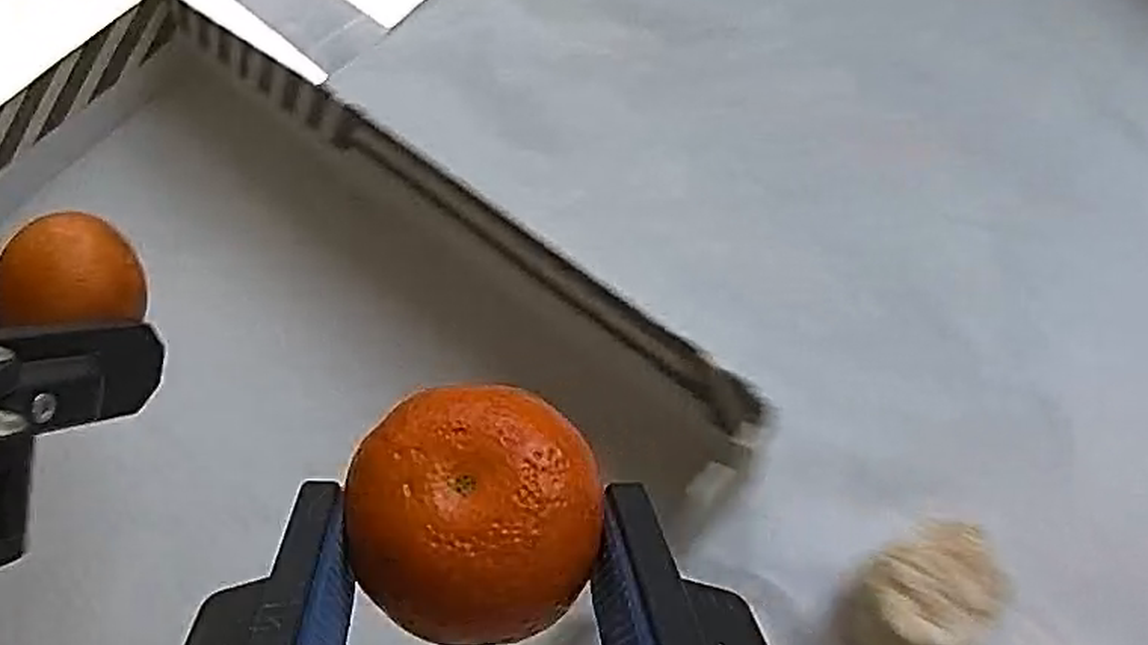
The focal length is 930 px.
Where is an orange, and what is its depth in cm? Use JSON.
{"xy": [467, 488], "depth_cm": 10.7}
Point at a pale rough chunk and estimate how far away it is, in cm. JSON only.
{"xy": [929, 598], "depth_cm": 15.1}
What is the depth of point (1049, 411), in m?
0.181
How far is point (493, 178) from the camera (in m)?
0.249
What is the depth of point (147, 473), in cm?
21.4
